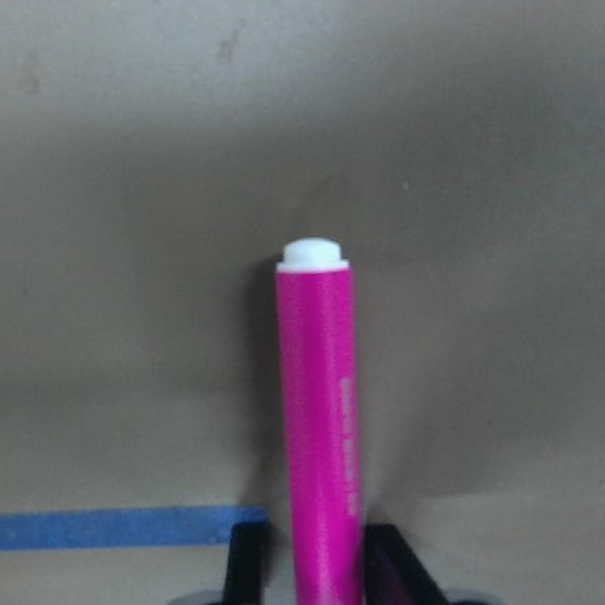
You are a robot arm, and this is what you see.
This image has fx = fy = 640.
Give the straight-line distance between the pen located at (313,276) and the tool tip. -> approx. 7.5 cm
